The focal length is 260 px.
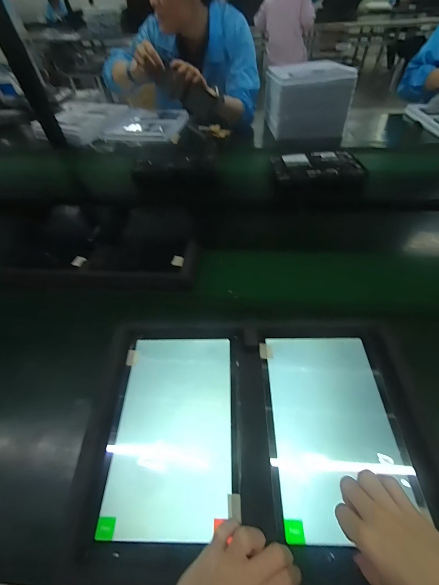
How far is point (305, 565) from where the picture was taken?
1.299 feet

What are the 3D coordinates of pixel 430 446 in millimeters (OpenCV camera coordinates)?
(248, 181, 309)

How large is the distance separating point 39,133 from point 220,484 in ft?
4.183

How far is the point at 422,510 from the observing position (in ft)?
0.939

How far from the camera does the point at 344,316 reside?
501 mm

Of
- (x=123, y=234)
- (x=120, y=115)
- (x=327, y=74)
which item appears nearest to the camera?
(x=123, y=234)

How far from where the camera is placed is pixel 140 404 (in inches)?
14.43

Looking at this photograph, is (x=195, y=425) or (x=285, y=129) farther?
(x=285, y=129)

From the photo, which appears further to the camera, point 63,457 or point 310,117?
point 310,117

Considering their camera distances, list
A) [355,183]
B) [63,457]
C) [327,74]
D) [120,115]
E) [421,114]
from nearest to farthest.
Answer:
[63,457], [355,183], [327,74], [421,114], [120,115]

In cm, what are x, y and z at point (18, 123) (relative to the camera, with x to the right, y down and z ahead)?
(-95.9, -80.3, 125.1)

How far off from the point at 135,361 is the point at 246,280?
0.298 metres

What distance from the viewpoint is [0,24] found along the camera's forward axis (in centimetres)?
71.2

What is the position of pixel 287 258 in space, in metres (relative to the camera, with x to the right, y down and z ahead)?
(0.147, -0.072, 0.565)

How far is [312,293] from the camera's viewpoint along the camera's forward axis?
0.543 m

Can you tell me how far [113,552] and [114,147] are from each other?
1.064 m

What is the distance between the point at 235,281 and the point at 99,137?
0.819 m

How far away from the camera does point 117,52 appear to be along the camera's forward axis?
0.944 meters

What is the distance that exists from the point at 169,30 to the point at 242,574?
1.348 m

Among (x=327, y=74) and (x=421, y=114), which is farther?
(x=421, y=114)

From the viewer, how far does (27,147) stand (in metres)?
1.310

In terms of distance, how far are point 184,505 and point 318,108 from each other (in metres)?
1.100

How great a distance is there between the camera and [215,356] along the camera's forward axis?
0.403 metres
